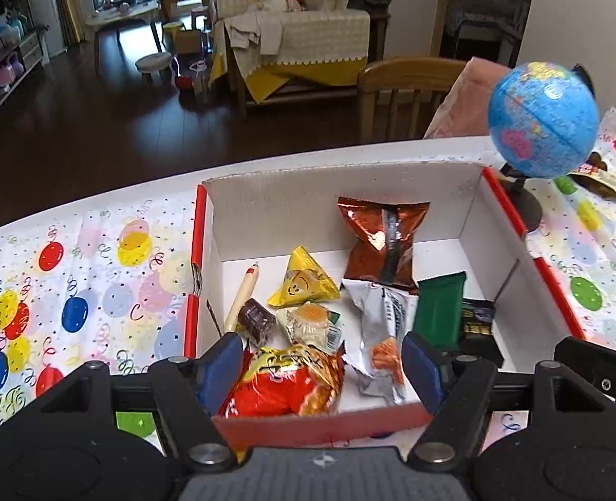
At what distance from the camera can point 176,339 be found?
1.151ft

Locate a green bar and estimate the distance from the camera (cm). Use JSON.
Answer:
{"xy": [440, 311], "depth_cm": 34.1}

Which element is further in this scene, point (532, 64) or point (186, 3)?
point (186, 3)

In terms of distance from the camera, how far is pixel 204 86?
212.5cm

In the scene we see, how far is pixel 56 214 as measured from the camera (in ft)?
1.547

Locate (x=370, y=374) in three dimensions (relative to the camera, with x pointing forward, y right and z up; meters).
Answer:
(0.295, 0.049, -0.100)

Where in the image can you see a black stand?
(524, 208)

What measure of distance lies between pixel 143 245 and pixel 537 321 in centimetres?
42.4

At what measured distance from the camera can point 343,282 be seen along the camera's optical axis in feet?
1.168

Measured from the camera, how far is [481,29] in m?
2.738

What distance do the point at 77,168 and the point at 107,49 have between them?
88.54 inches

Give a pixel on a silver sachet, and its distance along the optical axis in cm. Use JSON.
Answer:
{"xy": [378, 337], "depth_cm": 31.2}

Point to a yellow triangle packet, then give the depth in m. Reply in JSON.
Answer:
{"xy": [304, 286], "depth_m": 0.360}

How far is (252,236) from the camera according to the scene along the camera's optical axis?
0.391 meters

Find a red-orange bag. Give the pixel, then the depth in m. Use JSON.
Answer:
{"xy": [291, 383], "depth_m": 0.255}

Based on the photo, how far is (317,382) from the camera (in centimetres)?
26.0

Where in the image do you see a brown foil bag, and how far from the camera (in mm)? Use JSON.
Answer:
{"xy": [384, 239], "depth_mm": 353}

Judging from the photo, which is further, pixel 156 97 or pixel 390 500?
pixel 156 97

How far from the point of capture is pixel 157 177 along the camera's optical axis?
1.765 metres

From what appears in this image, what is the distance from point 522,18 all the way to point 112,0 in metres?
3.745

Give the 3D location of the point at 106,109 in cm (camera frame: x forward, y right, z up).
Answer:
(227.7, -140.4, 96.9)

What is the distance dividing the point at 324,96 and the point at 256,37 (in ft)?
1.801

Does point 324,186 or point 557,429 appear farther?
point 324,186
